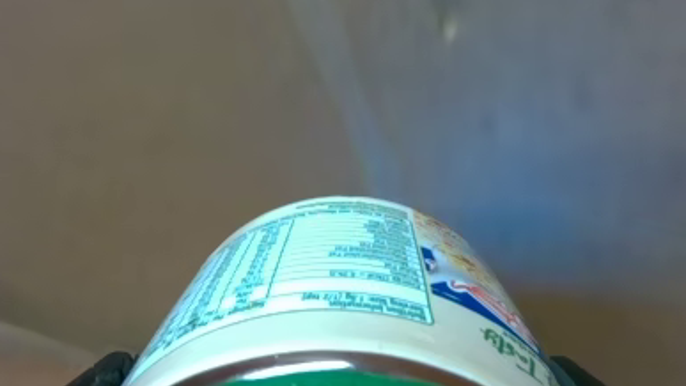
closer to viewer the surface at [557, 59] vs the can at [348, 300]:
can at [348, 300]
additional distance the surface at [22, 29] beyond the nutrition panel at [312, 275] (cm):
13.4
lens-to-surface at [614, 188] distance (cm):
16.2
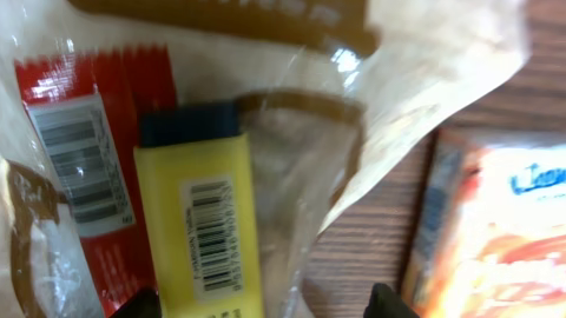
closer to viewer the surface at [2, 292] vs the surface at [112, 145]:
surface at [112, 145]
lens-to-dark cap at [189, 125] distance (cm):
8.4
